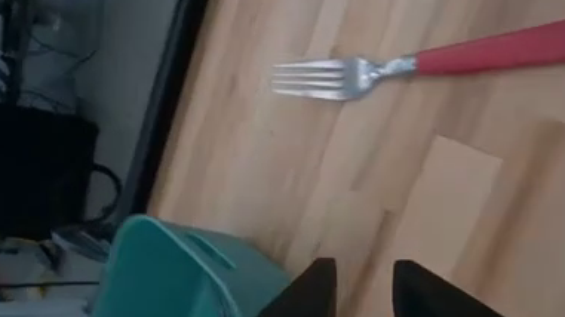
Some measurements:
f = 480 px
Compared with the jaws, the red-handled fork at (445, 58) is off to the right.
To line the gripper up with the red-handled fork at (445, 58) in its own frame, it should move 5 cm right and 4 cm up.
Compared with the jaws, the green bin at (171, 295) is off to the left.
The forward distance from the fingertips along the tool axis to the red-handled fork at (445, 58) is 17 cm.
